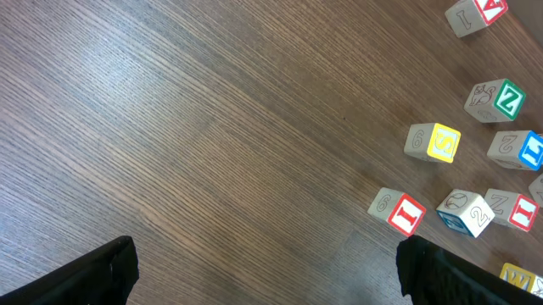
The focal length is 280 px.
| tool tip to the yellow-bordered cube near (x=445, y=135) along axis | 0.15 m |
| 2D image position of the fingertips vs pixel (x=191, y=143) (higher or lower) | lower |
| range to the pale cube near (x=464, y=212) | 0.25 m |
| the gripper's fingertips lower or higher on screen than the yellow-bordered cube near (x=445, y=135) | lower |
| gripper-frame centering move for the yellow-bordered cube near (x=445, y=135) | 0.15 m to the right / 0.02 m down |
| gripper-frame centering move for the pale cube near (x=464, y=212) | 0.18 m to the right / 0.09 m down |
